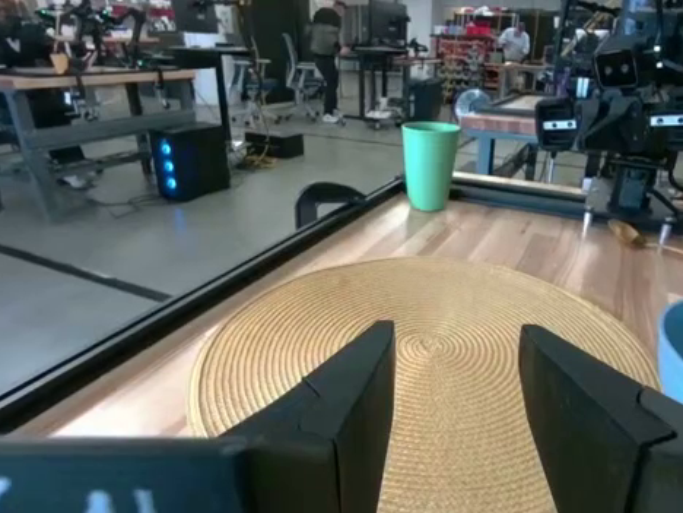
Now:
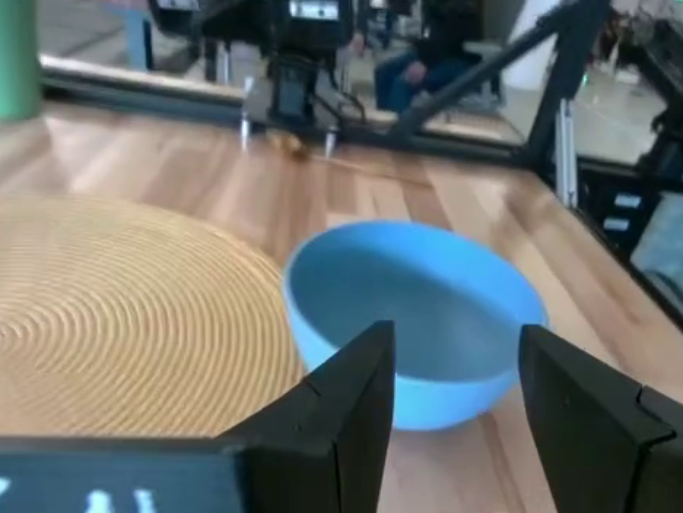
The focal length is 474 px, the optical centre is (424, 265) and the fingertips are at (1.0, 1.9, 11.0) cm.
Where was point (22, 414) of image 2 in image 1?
[465, 394]
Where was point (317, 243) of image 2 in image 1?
[678, 310]
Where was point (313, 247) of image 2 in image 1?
[675, 313]
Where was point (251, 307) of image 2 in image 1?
[608, 357]
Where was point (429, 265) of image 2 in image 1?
out of view
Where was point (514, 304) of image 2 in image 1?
out of view
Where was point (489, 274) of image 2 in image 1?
out of view
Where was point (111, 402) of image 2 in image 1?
[517, 399]
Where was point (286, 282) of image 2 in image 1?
[661, 336]
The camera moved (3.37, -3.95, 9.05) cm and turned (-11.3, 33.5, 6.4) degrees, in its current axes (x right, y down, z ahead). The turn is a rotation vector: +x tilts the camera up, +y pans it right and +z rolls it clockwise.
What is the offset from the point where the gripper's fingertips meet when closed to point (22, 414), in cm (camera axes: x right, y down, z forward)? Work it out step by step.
In image 1: (465, 394)
Lens distortion: small
Without the rotation = (465, 394) rotated by (11.3, -33.5, -6.4) degrees = (181, 316)
Parallax in x = 181 - 22 = 159 px
Pixels from centre = 181 - 424 = -243 px
Depth = (focal length * move right - pixels from centre * move ahead) / parallax = (474 * 3.37 - (-243) * 9.05) / 159 = (1597.38 - (-2199.15)) / 159 = 3796.53 / 159 = 23.9 cm
Right of the camera ~ -20.5 cm
Down from the camera ~ 7.6 cm
Offset = (right, down, depth) - fingertips = (-20.5, 7.6, 23.9) - (1.0, 1.9, 11.0) = (-21.5, 5.7, 12.9) cm
Would closing now pinch that exact spot? no
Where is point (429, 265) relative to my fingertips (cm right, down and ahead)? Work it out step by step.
In image 1: out of view, so can't triangulate
Depth ~ 33.7 cm
Right of the camera = (x - centre x) * depth / focal length = (429 - 424) * 33.7 / 474 = 0.4 cm
Down from the camera = (y - centre y) * depth / focal length = (265 - 265) * 33.7 / 474 = 0.0 cm
Offset = (right, down, depth) - fingertips = (0.4, 0.0, 33.7) - (1.0, 1.9, 11.0) = (-0.6, -1.9, 22.7) cm
Would closing now pinch that exact spot? no
